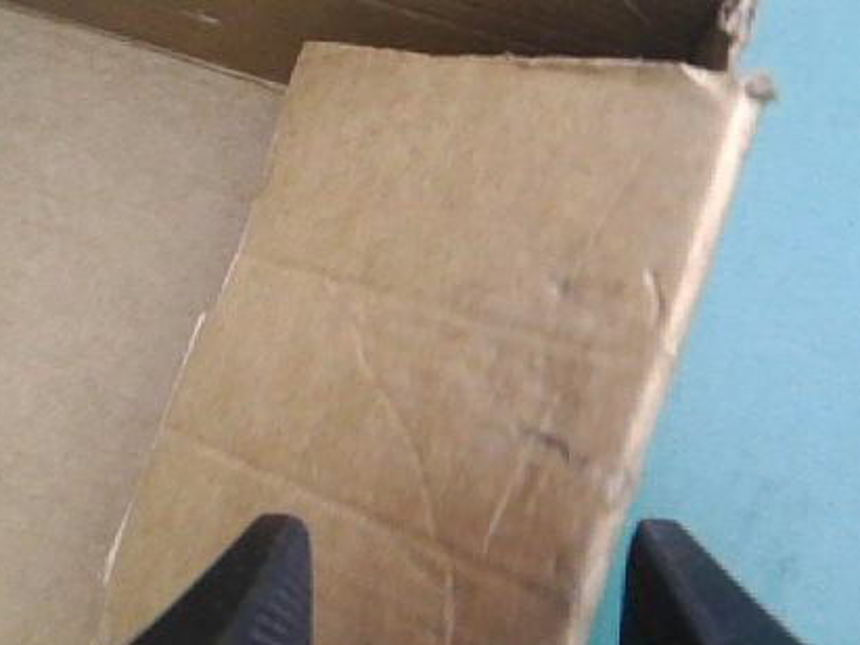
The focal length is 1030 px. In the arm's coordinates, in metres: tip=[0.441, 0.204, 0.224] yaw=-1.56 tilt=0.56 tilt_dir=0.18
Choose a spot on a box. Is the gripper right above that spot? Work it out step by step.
Box: pixel (59, 377)
Spot straight below the gripper: (511, 553)
Gap right in the picture: about -0.114 m
Gap up in the picture: about 0.040 m
Picture right, in the arm's axes = (cos(yaw), sin(yaw)) = (cos(-1.56), sin(-1.56)) = (0.011, -1.000)
Picture up, in the arm's axes = (-sin(yaw), cos(yaw)) = (1.000, 0.011)
Move = gap right * picture right + gap up * picture up = -0.114 * (0.011, -1.000) + 0.040 * (1.000, 0.011) = (0.039, 0.114) m
New position = tip + move = (0.441, 0.204) + (0.039, 0.114) = (0.480, 0.318) m
Distance to move = sqrt(0.039^2 + 0.114^2) = 0.120 m
Lined up (within 0.02 m)? 0.120 >= 0.02, so no
